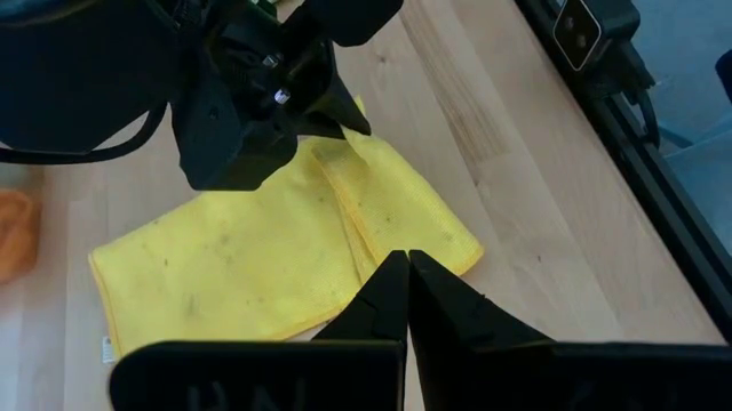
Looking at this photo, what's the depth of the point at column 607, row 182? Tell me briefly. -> The camera is separated from the point at column 607, row 182 by 0.259 m.
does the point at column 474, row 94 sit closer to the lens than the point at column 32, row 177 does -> Yes.
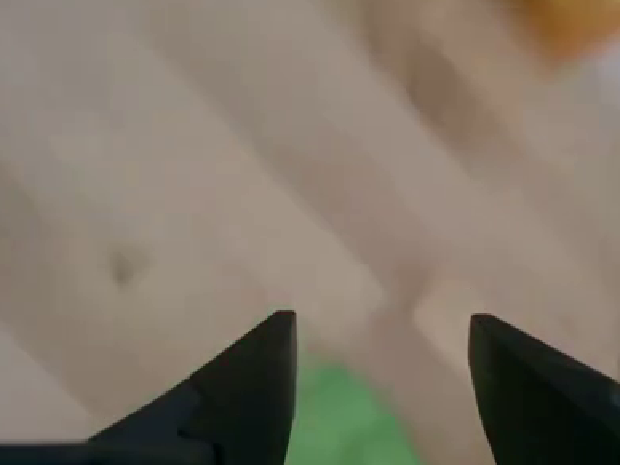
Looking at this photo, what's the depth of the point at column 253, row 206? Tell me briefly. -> The camera is separated from the point at column 253, row 206 by 0.277 m.
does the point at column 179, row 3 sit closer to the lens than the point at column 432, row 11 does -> Yes.
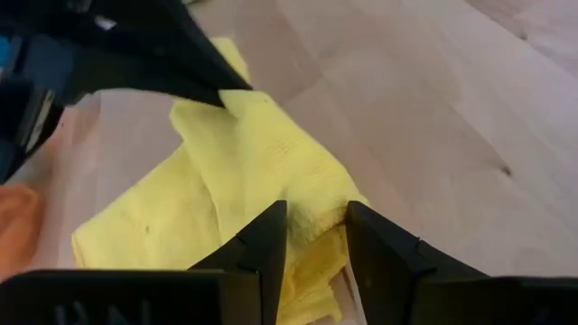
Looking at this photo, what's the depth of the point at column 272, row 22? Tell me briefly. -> The camera is separated from the point at column 272, row 22 by 0.257 m.
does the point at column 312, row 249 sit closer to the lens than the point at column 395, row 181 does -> Yes.
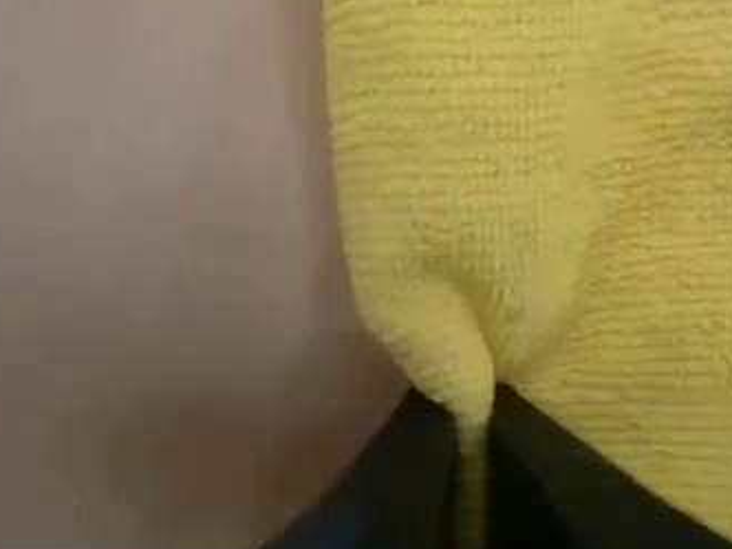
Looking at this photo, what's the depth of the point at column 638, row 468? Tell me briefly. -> The camera is separated from the point at column 638, row 468 by 0.102 m.
